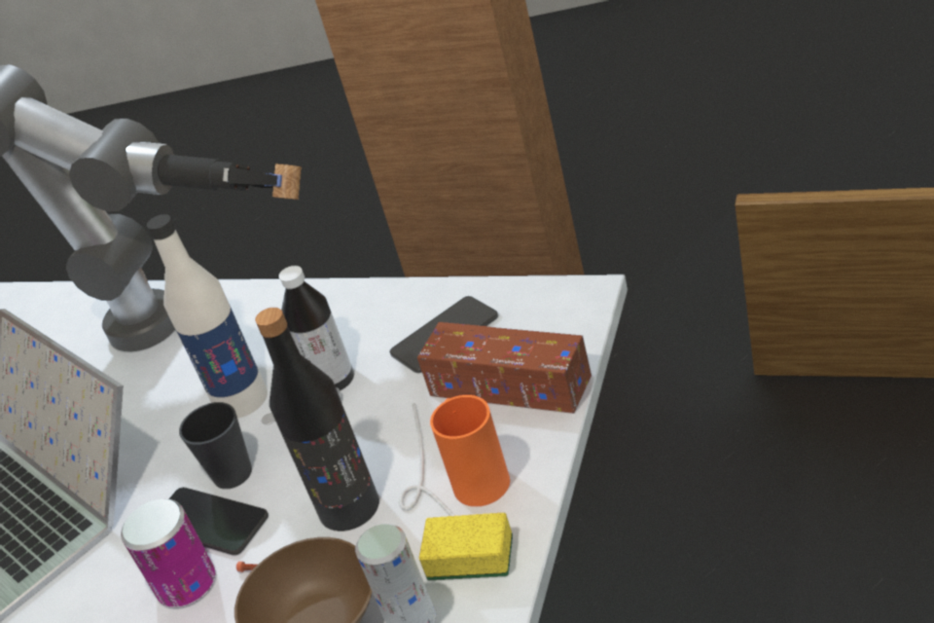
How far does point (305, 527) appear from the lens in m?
1.476

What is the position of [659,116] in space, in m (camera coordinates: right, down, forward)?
(0.581, -0.589, 3.736)

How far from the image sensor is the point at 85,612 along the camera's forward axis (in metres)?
1.449

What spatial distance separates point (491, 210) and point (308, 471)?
1485mm

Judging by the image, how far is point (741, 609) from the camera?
2312 mm

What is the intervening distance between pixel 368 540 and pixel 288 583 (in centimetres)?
18.7

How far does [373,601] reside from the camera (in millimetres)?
1364

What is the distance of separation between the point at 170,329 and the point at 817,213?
131.4 cm

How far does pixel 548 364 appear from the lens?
149.8 centimetres

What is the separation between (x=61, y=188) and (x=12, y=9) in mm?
3108

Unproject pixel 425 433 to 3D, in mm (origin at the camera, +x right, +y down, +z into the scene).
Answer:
(-52, 154, 1555)

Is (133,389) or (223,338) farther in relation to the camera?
(133,389)

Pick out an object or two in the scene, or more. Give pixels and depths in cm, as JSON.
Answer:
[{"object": "bottle", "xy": [316, 431], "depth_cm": 135.9}]

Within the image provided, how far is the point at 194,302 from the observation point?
5.076 ft

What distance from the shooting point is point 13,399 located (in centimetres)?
168.1

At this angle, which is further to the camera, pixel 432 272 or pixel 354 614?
pixel 432 272

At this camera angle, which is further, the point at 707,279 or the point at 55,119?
the point at 707,279

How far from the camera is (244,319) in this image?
6.024 feet
